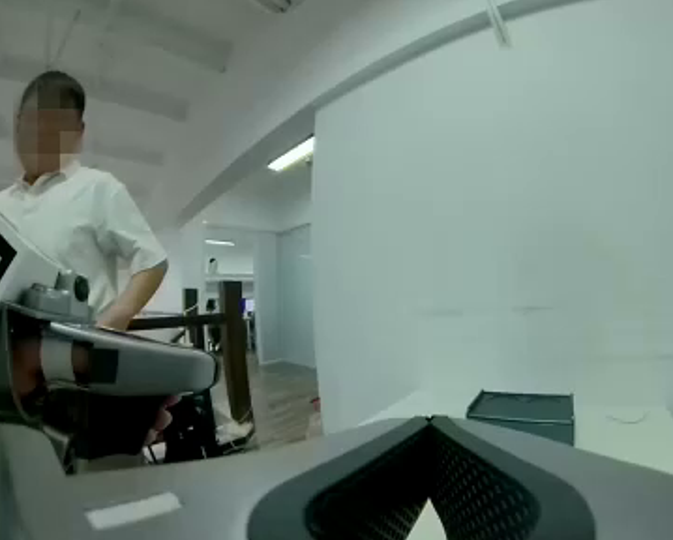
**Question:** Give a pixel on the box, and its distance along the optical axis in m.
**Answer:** x=520, y=415, 0.476m

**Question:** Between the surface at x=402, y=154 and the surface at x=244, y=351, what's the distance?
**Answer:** Best guess: 1.938m.

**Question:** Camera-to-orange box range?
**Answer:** I can't find the orange box in this picture.

